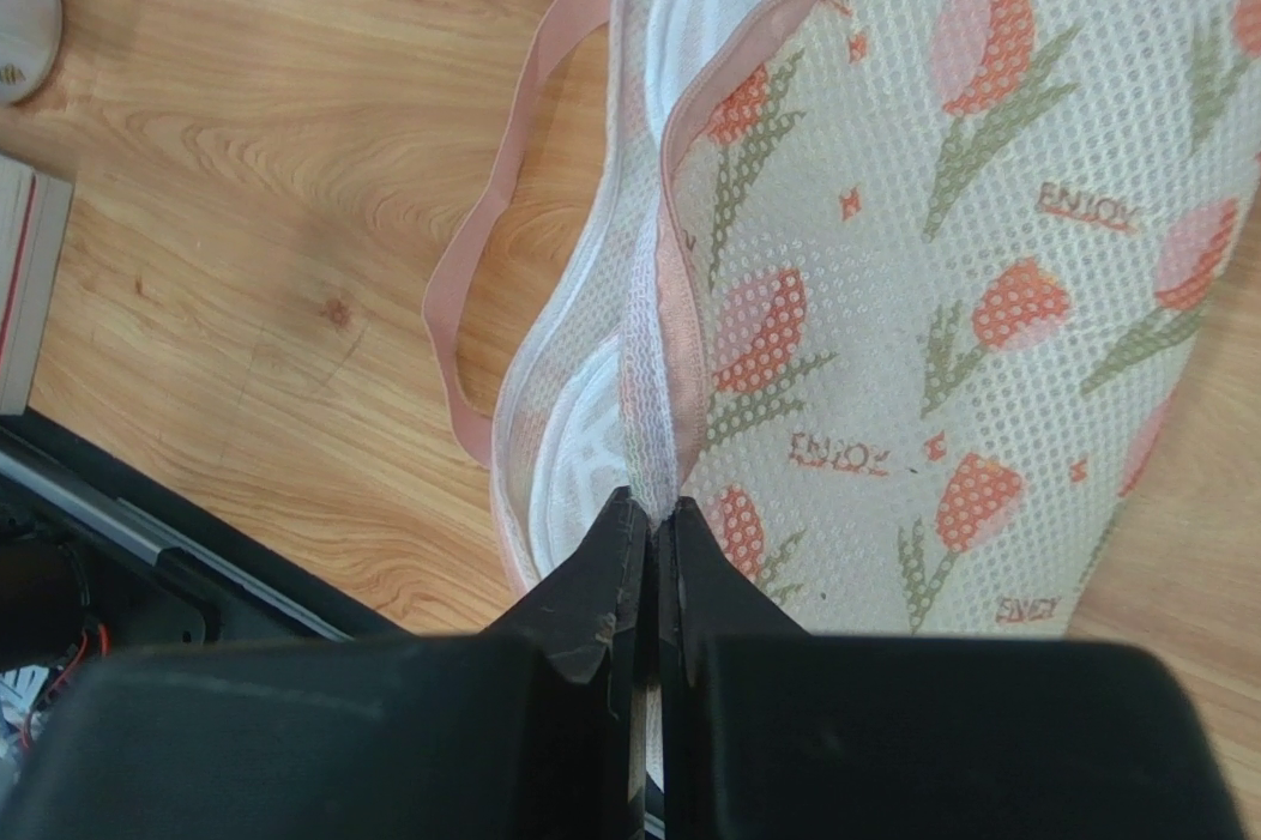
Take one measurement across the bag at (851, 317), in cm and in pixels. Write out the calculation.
Actual size ≈ 27.1 cm
Edges: (427, 317), (1201, 317)
Apparent size = 1201 - 427 = 774 px
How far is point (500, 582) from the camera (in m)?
0.32
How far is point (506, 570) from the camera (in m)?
0.31
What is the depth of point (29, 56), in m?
0.40
